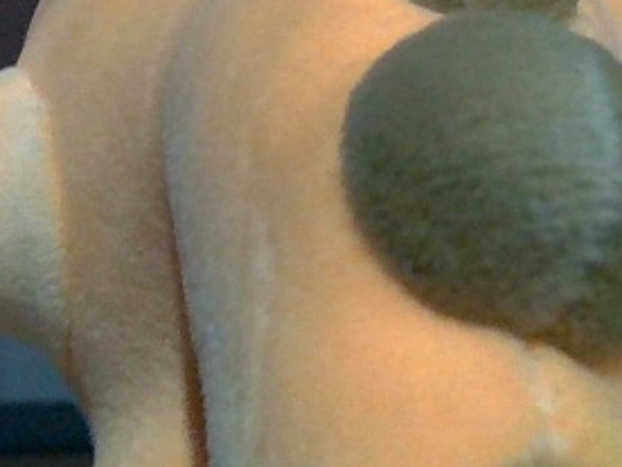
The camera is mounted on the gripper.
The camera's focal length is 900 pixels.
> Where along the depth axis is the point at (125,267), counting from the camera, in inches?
4
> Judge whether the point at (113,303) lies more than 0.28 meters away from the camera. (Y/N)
N
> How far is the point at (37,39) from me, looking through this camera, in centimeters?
13
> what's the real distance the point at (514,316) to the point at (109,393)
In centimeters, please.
7
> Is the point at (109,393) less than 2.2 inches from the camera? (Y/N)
N
